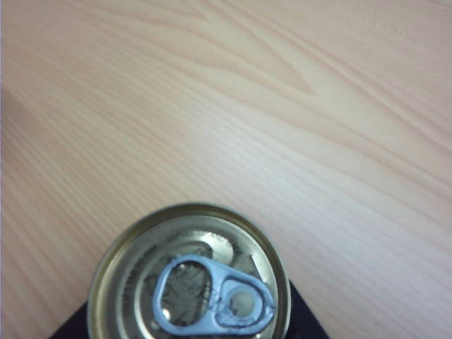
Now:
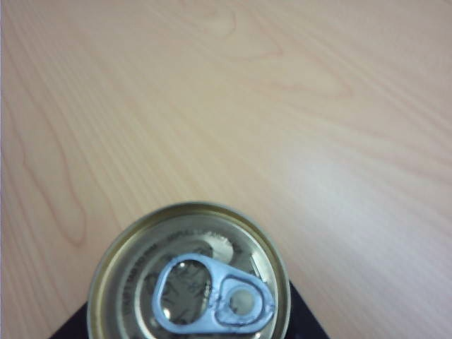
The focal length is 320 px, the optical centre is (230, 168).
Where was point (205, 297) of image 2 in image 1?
moved
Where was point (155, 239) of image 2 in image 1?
moved
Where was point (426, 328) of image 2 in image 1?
[140, 143]
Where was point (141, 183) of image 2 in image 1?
out of view
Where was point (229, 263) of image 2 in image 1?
moved
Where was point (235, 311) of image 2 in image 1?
moved
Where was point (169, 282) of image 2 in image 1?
moved
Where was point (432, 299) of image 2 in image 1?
[150, 122]
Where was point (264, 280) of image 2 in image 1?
moved
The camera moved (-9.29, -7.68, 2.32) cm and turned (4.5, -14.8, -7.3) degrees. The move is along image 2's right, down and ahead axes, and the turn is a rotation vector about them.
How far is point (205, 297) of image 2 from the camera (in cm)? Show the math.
Same point in image 1: it moved, so can't triangulate
Estimated depth ≈ 9.0 cm
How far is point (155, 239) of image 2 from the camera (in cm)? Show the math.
Same point in image 1: it moved, so can't triangulate
Estimated depth ≈ 10.1 cm
